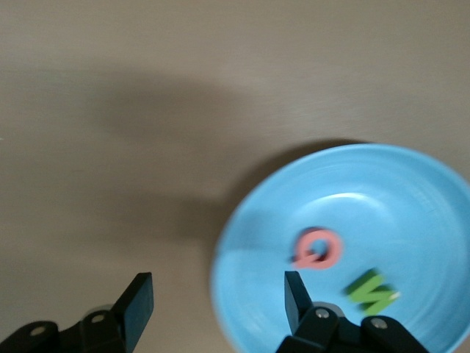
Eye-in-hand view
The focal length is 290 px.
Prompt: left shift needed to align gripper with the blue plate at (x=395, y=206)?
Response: Nope.

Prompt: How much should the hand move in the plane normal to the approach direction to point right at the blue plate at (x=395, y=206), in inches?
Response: Right by 5.0 inches, up by 1.3 inches.

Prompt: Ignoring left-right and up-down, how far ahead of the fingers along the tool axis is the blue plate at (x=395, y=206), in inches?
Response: Approximately 1.8 inches.

